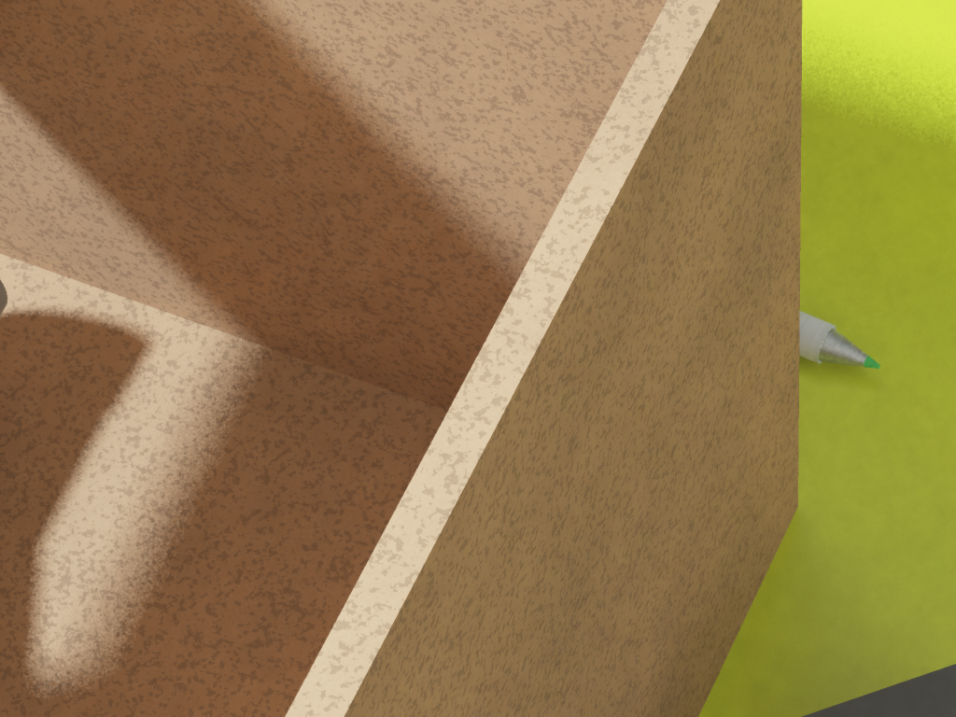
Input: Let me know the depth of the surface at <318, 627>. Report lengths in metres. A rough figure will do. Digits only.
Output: 0.86
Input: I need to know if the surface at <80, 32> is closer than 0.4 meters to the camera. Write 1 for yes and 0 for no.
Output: 0
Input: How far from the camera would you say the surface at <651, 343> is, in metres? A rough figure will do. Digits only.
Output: 0.70
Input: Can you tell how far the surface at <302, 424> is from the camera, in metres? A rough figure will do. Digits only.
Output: 0.89
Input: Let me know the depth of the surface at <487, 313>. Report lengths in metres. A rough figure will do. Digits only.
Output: 0.85
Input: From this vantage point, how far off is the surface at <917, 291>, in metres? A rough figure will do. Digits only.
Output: 0.90
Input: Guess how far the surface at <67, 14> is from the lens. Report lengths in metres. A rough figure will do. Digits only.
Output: 0.82
